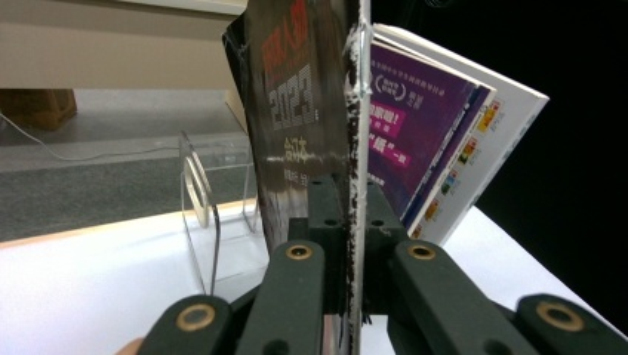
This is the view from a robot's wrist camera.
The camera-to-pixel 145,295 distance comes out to 32.9 centimeters.
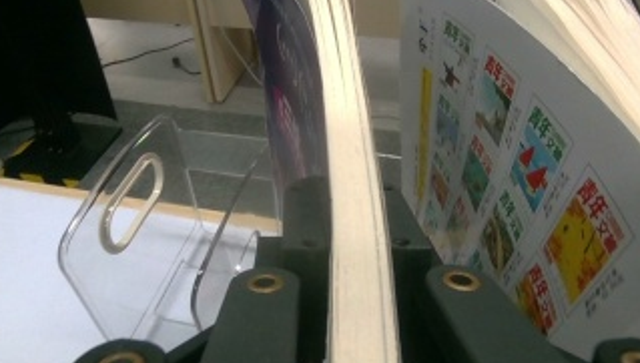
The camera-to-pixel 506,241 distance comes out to 16.0 centimeters.
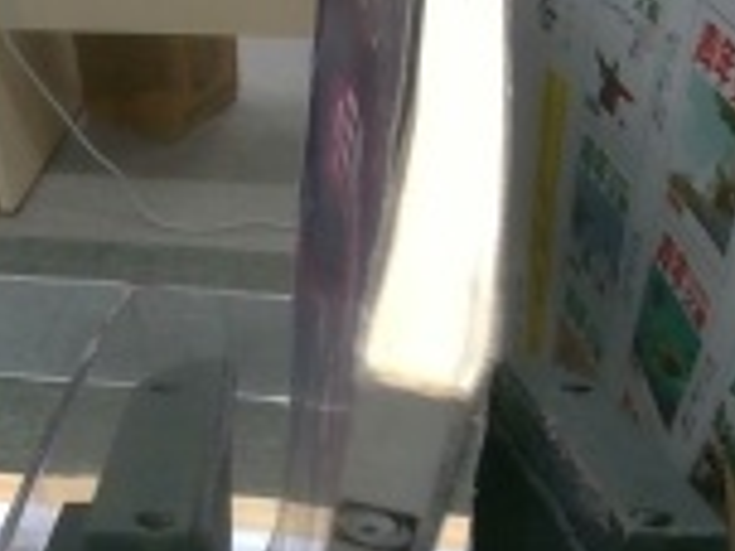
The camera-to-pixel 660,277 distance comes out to 17.9 centimeters.
